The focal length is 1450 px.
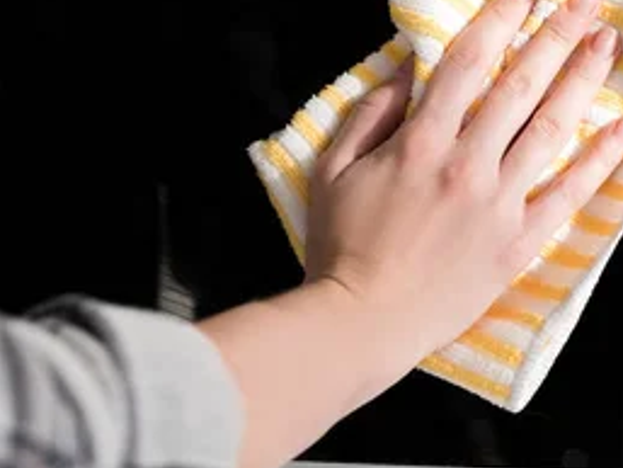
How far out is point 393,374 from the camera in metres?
0.55

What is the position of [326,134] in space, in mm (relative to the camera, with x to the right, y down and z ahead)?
(7, -44, 644)

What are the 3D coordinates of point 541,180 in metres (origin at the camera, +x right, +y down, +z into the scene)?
(0.10, -0.02, 0.62)

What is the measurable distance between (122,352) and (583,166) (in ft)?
0.95

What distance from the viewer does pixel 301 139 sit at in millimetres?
645

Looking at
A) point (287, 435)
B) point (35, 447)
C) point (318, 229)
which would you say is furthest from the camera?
point (318, 229)

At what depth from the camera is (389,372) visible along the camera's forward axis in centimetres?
55

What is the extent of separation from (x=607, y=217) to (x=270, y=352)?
0.67 feet

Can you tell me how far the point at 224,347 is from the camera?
0.48 m

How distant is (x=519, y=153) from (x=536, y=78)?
0.11 feet

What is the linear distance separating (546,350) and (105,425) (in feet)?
1.01

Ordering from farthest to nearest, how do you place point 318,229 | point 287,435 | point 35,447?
point 318,229 > point 287,435 > point 35,447

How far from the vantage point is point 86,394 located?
372mm

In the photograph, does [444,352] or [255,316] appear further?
[444,352]

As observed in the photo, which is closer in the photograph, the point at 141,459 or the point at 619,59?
the point at 141,459

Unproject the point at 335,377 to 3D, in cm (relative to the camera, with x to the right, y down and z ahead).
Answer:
(1, 5, 51)

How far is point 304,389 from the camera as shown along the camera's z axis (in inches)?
19.4

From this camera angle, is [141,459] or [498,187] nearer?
[141,459]

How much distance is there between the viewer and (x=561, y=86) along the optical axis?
0.62 meters

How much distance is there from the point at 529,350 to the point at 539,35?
138 millimetres

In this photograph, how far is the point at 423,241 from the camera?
564 millimetres

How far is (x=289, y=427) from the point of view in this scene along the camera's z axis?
0.48 metres

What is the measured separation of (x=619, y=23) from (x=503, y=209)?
0.34 ft
